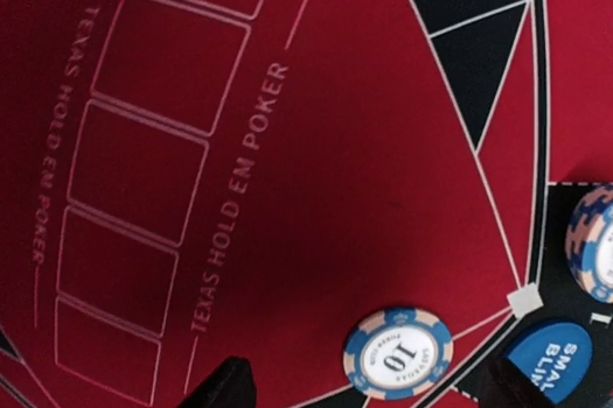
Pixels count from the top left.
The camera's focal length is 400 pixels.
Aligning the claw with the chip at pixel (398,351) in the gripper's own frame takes 1.1 cm right and 2.4 cm down.
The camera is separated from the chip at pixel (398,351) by 13.0 cm.
